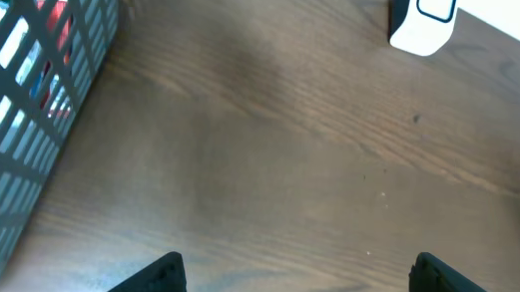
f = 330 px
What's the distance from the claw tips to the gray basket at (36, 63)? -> roughly 19.3 cm
